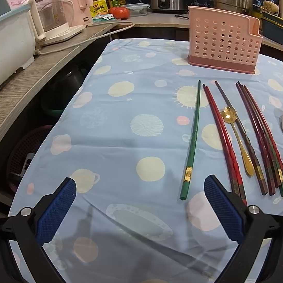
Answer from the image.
What distance is the lone green chopstick at (191, 141) from the camera at? Use inches. Tell me briefly.
Its depth is about 8.3in.
What is the distance between the camera and the spot at pixel (139, 69)? Use inches. Tell me briefly.
Depth: 13.5in.
which one is more distant the gold spoon at (238, 139) or the wooden counter at (9, 97)
Tell me briefly.
The wooden counter is deeper.
distance camera the pink perforated utensil holder at (225, 40)
Use inches. Tell me briefly.
The pink perforated utensil holder at (225, 40) sits about 10.5in away.
How far into the scene is the kettle at (53, 22), counting from the camera? Use inches. Tell me briefly.
Somewhere near 14.9in.
How much farther from the camera is the blue patterned cloth at (138, 123) than the spot at pixel (240, 205)? Use inches. Tell me briefly.
The blue patterned cloth at (138, 123) is 6.5in farther back.
Distance from the kettle at (53, 22) to the wooden counter at (9, 97)? Use inches. Tell me briefly.
Around 14.1in, point to point.
Tell me how far into the scene the spot at pixel (145, 54) sits, measured from the camera. Use inches. Tell me briefly.
Roughly 15.6in from the viewpoint.
